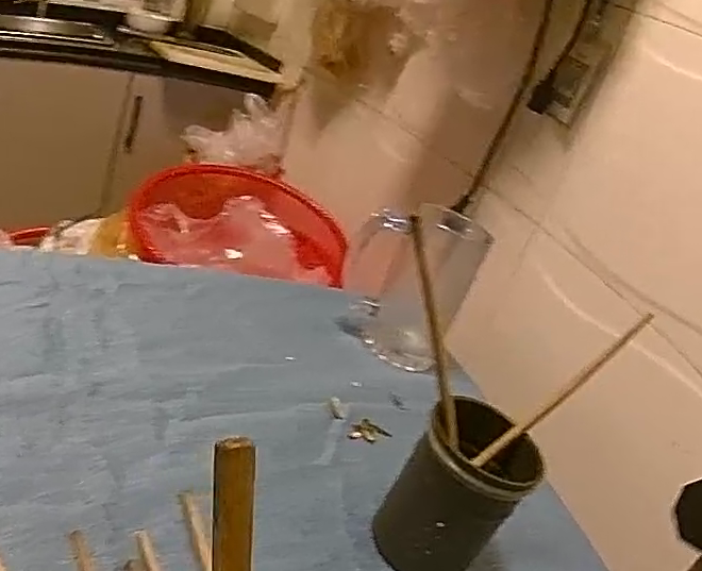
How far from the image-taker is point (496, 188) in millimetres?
847

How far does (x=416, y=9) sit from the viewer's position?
773mm

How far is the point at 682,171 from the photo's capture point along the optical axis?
0.602 m

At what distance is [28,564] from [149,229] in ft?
2.003

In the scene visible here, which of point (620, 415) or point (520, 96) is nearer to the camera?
point (620, 415)

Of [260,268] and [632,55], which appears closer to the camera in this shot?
[632,55]

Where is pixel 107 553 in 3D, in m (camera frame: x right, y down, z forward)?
(-0.129, 0.142, 0.311)

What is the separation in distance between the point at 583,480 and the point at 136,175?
4.045ft

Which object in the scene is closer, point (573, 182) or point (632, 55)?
point (632, 55)

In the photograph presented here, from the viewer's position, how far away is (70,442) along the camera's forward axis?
372 millimetres

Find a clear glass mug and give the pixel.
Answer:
[406,291]

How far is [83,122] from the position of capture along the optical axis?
138.5 cm

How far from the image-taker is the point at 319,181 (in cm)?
128.6

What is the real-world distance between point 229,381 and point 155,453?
4.44 inches

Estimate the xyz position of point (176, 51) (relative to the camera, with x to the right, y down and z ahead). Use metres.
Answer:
(-0.383, -0.575, 1.460)

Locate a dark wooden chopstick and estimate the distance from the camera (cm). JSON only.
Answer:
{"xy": [228, 567], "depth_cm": 10.5}

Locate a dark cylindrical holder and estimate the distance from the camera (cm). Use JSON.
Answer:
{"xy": [454, 508], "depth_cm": 36.3}

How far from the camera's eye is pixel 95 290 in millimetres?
542

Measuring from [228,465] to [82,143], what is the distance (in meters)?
1.476

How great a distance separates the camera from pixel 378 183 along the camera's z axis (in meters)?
1.101

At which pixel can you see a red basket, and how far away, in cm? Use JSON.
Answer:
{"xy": [241, 227], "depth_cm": 84.1}
